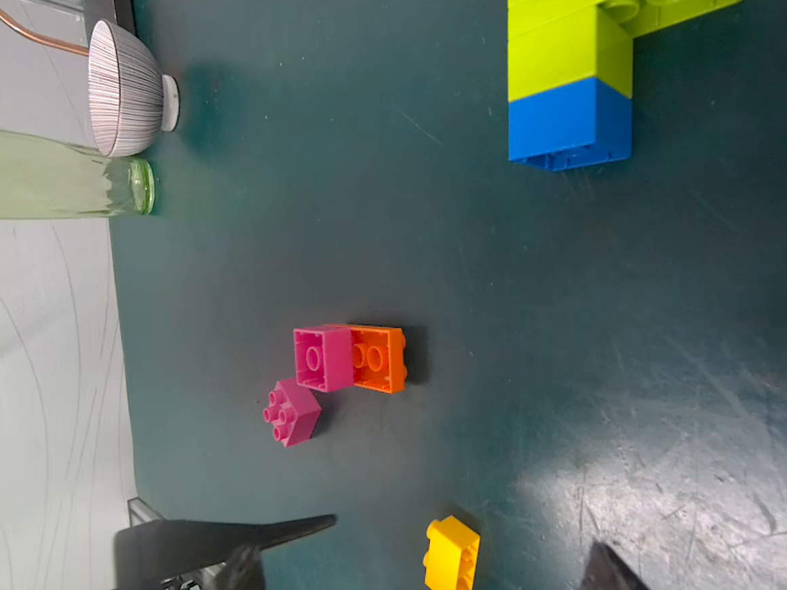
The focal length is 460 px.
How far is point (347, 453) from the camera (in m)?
0.298
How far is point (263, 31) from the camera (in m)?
0.339
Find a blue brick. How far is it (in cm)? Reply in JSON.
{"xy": [570, 124], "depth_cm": 14.8}
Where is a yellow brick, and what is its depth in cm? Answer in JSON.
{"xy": [574, 48], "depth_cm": 14.6}
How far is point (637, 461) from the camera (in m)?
0.171
